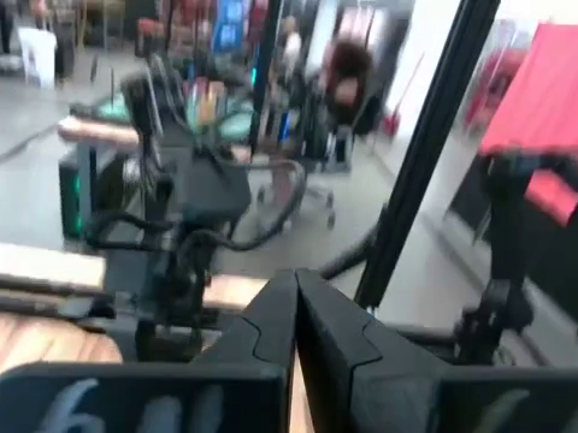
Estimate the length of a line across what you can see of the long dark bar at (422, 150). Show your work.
Actual size ≈ 4.3 cm
Edge pixels: (408, 145), (438, 156)
Size in the image = √((438 - 408)² + (156 - 145)²) = 32 px
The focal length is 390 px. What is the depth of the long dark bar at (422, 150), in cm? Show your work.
Distance from the camera = focal length × actual size / size in the image = 390 × 4.3 / 32 = 52.4 cm
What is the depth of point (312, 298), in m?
0.085
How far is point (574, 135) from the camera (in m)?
2.460
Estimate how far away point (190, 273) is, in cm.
33.2
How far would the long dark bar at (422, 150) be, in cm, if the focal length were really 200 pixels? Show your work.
Distance from the camera = focal length × actual size / size in the image = 200 × 4.3 / 32 = 26.9 cm
